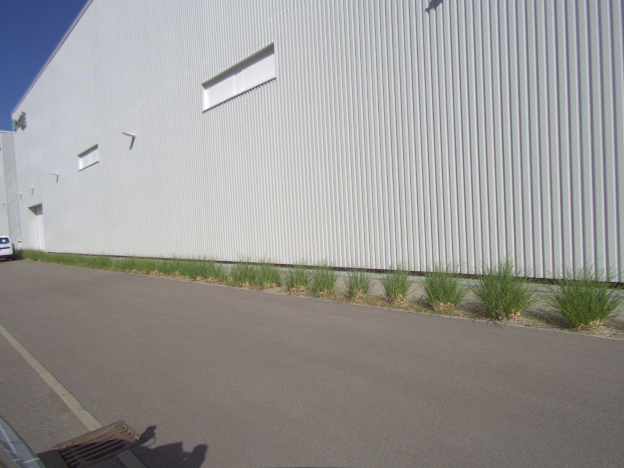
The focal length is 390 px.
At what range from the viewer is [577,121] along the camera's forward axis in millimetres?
6360

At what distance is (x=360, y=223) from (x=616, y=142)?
5.09 metres

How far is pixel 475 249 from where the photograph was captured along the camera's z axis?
301 inches

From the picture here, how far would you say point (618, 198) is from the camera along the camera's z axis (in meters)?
6.15

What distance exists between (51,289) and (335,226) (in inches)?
336

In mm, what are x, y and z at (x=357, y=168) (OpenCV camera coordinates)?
(1118, -1556, 9532)

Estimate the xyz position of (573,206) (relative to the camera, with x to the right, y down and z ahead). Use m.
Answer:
(4.37, -0.45, 6.55)

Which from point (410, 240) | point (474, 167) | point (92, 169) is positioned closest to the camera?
point (474, 167)

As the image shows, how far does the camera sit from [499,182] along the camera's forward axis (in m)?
7.30

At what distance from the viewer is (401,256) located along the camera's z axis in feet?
28.9

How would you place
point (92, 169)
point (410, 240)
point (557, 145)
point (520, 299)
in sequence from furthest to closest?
point (92, 169)
point (410, 240)
point (557, 145)
point (520, 299)

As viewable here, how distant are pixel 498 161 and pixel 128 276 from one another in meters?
11.6

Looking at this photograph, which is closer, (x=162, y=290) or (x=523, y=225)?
(x=523, y=225)

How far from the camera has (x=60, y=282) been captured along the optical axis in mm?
13198

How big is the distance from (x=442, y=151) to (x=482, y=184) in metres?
1.05

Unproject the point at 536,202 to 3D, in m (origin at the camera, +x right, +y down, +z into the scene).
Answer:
(3.96, -0.54, 6.90)

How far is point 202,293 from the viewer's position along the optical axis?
865 centimetres

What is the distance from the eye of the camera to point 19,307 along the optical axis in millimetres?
8811

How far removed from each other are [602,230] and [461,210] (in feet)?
7.53

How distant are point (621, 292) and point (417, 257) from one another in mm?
4438

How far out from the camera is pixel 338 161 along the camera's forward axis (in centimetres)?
994

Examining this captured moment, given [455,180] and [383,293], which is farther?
[455,180]

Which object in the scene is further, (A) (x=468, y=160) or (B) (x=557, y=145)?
(A) (x=468, y=160)
